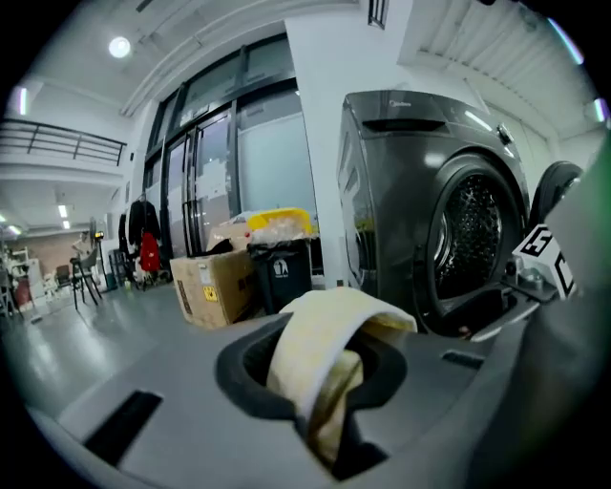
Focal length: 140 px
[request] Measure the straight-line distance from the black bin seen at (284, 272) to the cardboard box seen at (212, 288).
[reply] 41 centimeters
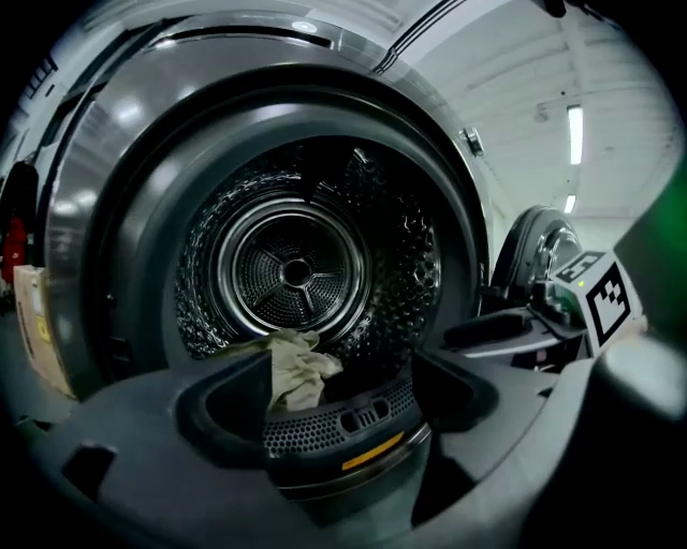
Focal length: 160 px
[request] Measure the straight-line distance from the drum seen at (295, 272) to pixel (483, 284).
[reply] 52 centimeters
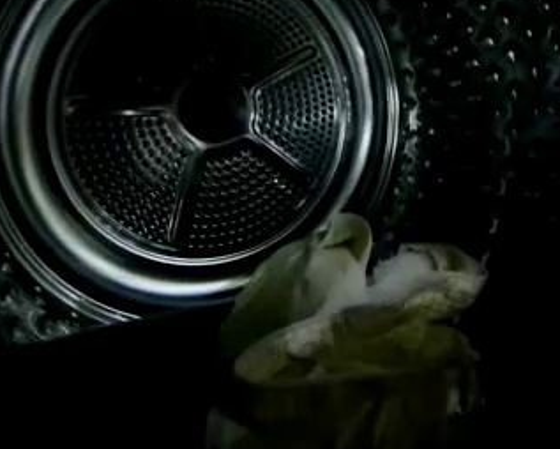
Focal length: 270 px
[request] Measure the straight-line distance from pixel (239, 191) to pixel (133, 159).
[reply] 14 centimeters
